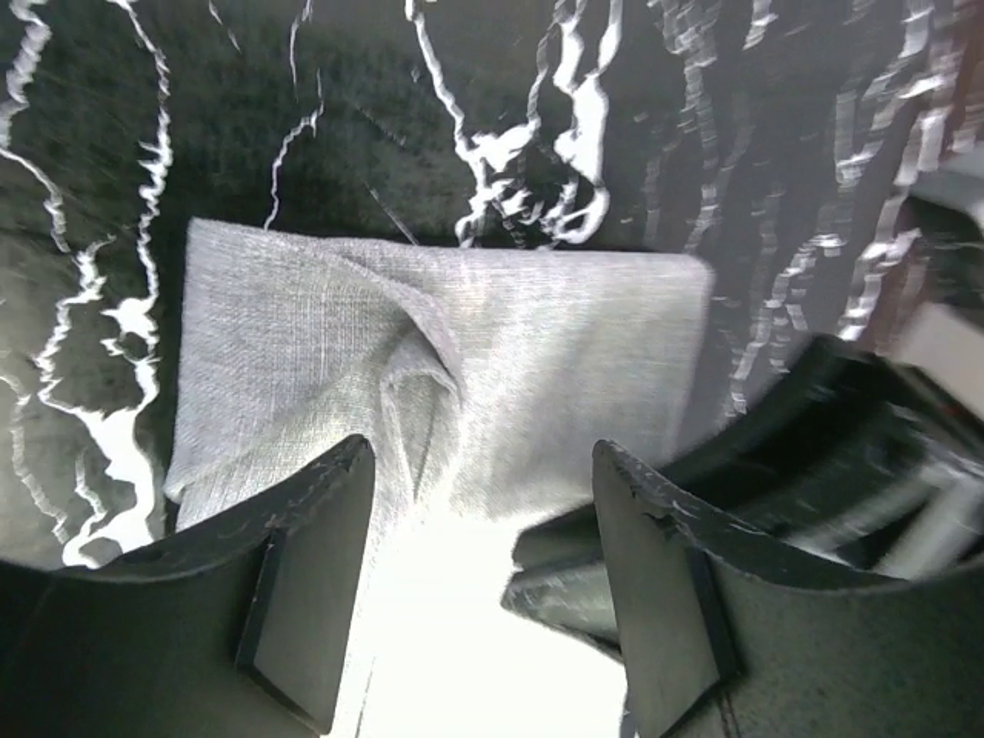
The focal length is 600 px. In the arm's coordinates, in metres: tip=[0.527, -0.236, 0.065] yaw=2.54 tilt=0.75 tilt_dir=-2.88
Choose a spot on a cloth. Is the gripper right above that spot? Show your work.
Cloth: pixel (483, 368)
Going straight down, the gripper lands at: (424, 405)
Gap right in the image ≈ 0.020 m
Gap up in the image ≈ 0.009 m
Image right, in the arm's axes = (cos(yaw), sin(yaw)) = (cos(2.54), sin(2.54)) = (-0.824, 0.566)
Image up, in the arm's axes = (-sin(yaw), cos(yaw)) = (-0.566, -0.824)
Move = gap right · image right + gap up · image up = 0.020 · (-0.824, 0.566) + 0.009 · (-0.566, -0.824) = (-0.022, 0.004) m
Goal = tip + move = (0.527, -0.236) + (-0.022, 0.004) = (0.505, -0.232) m
Length of the move = √((-0.022)² + 0.004²) = 0.022 m
Lined up (within 0.02 m)? 0.022 ≥ 0.02, so no
